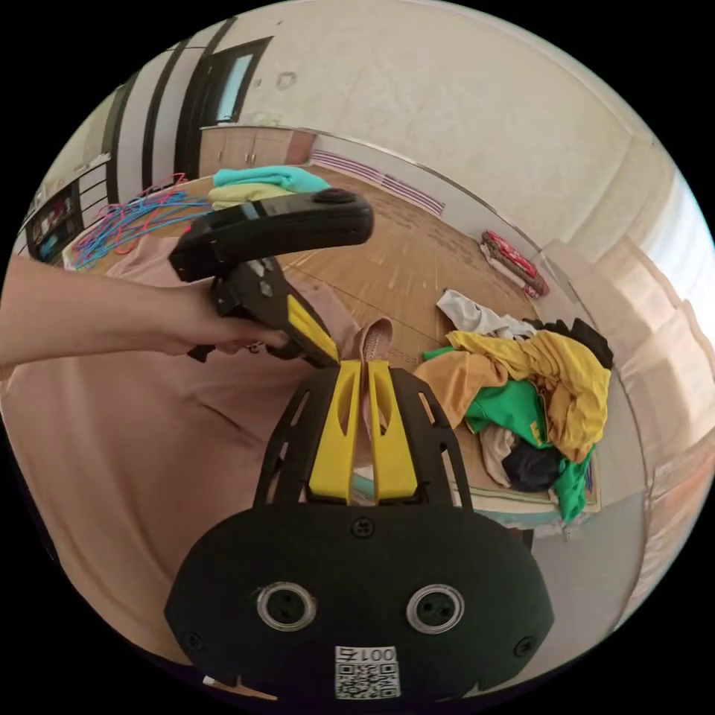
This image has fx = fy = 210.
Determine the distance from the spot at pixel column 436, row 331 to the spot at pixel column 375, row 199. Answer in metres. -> ~1.133 metres
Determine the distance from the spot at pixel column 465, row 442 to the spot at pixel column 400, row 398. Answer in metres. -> ~0.307 metres
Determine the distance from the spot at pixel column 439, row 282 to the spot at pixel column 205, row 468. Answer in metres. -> ~0.728 metres
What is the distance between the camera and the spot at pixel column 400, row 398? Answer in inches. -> ~3.5 inches
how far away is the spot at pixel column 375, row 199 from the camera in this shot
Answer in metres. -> ~1.070 metres
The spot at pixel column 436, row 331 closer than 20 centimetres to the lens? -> No
